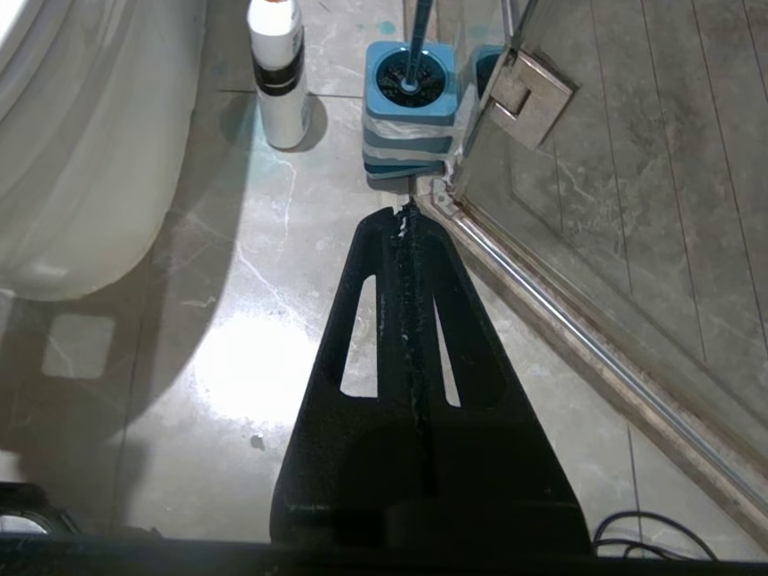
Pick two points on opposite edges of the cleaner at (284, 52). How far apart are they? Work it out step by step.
Actual size ≈ 5.7 cm
Edges: (252, 57), (303, 50)
Size in pixels = √((303 - 252)² + (57 - 50)²) = 51 px
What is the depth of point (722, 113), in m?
0.356
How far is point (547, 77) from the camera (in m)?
0.431
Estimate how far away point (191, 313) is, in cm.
70.5
